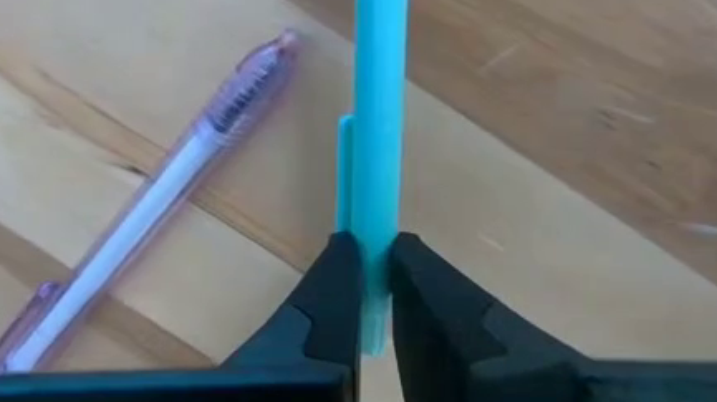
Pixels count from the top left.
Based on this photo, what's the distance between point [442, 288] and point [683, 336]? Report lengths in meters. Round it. Roughly 0.08 meters.
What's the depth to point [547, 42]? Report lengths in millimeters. Roughly 107 millimeters.
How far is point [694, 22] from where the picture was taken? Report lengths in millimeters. Roughly 103 millimeters.
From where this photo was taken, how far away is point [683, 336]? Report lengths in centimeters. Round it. Roughly 13 centimeters.
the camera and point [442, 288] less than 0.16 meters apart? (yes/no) Yes.
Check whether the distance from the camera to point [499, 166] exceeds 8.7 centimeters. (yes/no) Yes.
